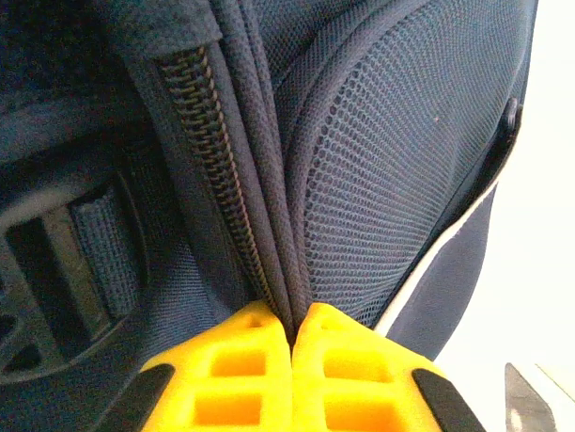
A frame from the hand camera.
[request] Depth estimate for the spot at pixel (301,225), please. Round it.
[reply] 9 cm
[request] Depth estimate for the zipper teeth at pixel (210,168), please. Round it.
[reply] 7 cm
[request] Depth estimate for the spot at pixel (48,256), please. Round it.
[reply] 8 cm
[request] Depth estimate for the spot at pixel (225,103), please. Round it.
[reply] 7 cm
[request] Depth estimate for the spot at pixel (259,238), please. Round it.
[reply] 8 cm
[request] Depth estimate for the spot at pixel (228,215), please. Round it.
[reply] 8 cm
[request] From this vantage point, how far off is the spot at pixel (194,166)? Round it.
[reply] 7 cm
[request] Guess how far the spot at pixel (358,372) is from the lens. Round it.
[reply] 7 cm
